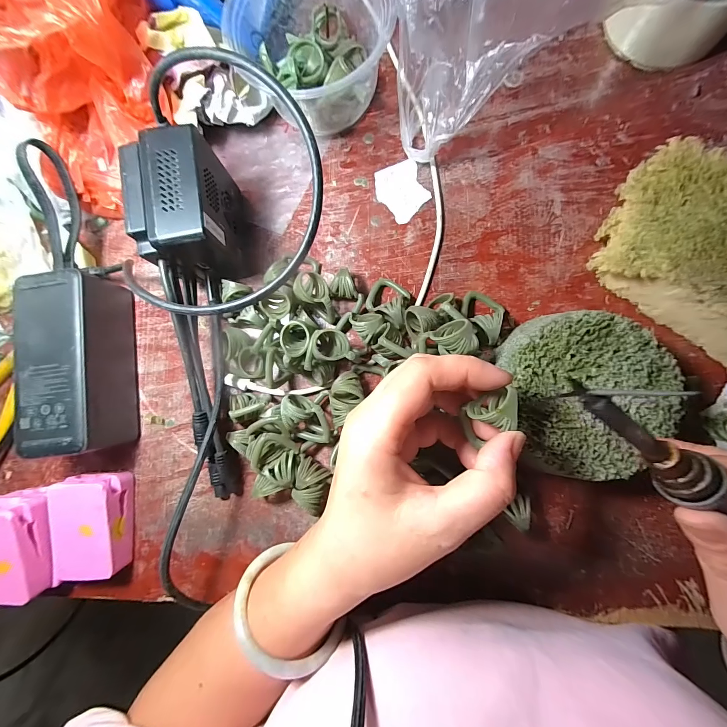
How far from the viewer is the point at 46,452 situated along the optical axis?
0.219m

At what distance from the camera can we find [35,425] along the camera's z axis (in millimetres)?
222

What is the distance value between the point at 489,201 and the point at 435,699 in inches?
11.94

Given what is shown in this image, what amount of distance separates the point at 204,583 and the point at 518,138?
0.423m

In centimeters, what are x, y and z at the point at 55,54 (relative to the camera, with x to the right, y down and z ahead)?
(-20.5, -20.6, 21.8)

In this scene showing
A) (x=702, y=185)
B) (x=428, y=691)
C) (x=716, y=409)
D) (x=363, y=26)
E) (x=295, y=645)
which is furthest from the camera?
(x=363, y=26)

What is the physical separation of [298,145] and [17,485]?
0.373 meters

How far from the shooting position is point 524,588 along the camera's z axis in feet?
0.753

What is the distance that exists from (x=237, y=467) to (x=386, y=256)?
0.202 metres

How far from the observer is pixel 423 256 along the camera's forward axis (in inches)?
10.05

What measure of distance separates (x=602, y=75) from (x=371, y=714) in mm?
433

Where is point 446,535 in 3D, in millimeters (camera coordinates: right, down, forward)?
(36, 74, 141)

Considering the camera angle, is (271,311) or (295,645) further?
(271,311)

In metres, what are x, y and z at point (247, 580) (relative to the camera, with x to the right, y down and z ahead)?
(-0.072, 0.135, 0.203)

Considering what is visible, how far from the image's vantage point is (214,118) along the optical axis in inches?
9.75

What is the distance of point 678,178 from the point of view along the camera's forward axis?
20.7 cm

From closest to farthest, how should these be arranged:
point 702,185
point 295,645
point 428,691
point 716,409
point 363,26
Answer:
point 428,691
point 295,645
point 702,185
point 716,409
point 363,26

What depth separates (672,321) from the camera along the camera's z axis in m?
0.227

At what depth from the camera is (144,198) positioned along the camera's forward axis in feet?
0.658

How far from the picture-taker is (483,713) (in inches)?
5.54

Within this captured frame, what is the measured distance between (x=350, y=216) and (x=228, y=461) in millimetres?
215
